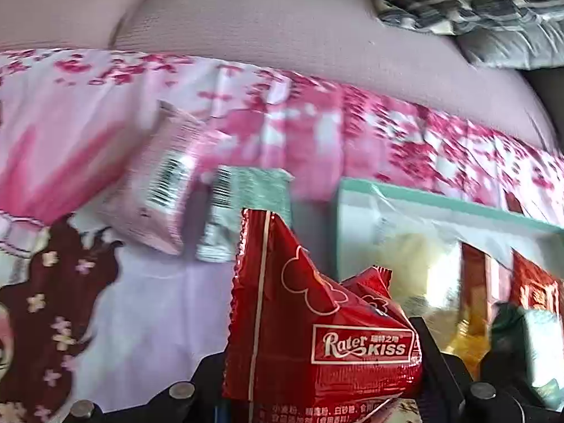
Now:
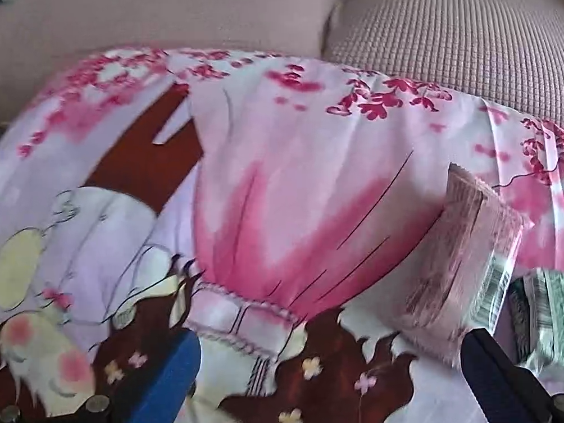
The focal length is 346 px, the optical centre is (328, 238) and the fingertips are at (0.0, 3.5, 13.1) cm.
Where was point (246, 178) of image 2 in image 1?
[23, 136]
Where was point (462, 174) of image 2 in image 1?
[165, 107]
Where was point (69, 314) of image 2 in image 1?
out of view
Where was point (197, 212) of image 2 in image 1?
out of view
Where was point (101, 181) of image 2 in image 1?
out of view
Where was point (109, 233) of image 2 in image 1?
out of view
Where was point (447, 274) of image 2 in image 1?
[131, 170]
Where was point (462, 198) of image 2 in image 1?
[160, 122]
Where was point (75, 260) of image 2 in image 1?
out of view
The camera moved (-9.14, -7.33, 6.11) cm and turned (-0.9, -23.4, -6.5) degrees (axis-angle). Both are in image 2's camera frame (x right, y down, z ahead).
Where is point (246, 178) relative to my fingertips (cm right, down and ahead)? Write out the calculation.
In image 1: (23, 136)
Lens distortion: too large to triangulate
Depth ≈ 21.0 cm
Right of the camera = (x - centre x) × depth / focal length = (246 - 328) × 21.0 / 346 = -5.0 cm
Down from the camera = (y - centre y) × depth / focal length = (178 - 238) × 21.0 / 346 = -3.6 cm
Offset = (right, down, depth) - fingertips = (-5.0, -3.6, 21.0) - (0.0, 3.5, 13.1) = (-5.0, -7.1, 7.9) cm
Is that point where the fingertips would close? no
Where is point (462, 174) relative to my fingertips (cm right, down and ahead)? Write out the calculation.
In image 1: (165, 107)
Lens distortion: too large to triangulate
Depth ≈ 19.4 cm
Right of the camera ≈ 8.0 cm
Down from the camera ≈ -3.8 cm
Offset = (right, down, depth) - fingertips = (8.0, -3.8, 19.4) - (0.0, 3.5, 13.1) = (8.0, -7.3, 6.3) cm
Is that point where the fingertips would close? no
